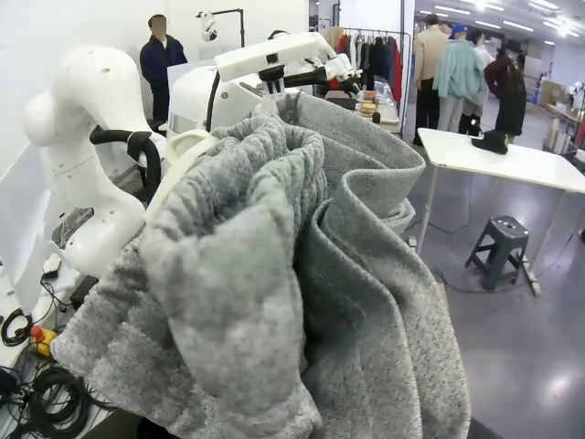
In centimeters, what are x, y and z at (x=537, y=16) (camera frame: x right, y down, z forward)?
(449.3, -392.1, 390.8)

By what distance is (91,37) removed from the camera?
238.2 centimetres

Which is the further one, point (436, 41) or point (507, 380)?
point (436, 41)

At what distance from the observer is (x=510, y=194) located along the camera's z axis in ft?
10.191

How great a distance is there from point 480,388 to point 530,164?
1.319 meters

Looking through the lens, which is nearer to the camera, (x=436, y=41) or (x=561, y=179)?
(x=561, y=179)

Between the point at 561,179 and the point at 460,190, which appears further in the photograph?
the point at 460,190

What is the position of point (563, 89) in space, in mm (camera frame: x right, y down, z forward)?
(5000, -2586, 4210)

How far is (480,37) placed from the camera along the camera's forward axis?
3155 millimetres

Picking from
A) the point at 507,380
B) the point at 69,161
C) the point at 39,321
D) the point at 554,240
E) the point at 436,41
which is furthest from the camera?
the point at 436,41

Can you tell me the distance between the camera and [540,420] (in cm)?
114.5

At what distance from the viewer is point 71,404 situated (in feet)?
2.119

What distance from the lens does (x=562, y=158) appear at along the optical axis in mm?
1733

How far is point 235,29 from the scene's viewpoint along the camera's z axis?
2.099 meters

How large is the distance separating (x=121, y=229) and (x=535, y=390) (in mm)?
2029

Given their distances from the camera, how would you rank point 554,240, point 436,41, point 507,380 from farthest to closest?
point 436,41 → point 554,240 → point 507,380

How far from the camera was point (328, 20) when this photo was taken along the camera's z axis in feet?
17.616

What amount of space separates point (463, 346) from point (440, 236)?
1100 millimetres

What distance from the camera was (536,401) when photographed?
48.82 inches

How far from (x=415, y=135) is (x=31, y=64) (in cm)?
446.6

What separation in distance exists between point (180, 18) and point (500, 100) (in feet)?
12.513

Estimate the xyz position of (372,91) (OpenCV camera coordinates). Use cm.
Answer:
(67.6, -116.5, 259.3)

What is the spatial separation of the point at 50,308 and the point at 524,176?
7.188ft
